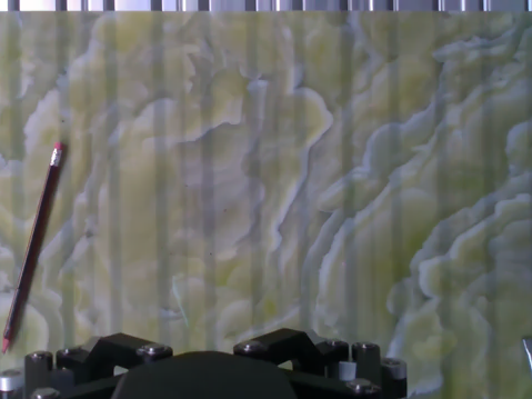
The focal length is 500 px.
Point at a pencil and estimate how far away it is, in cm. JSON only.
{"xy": [54, 167], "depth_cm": 42.0}
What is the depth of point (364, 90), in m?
0.427
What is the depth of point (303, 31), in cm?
42.6
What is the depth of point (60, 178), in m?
0.421
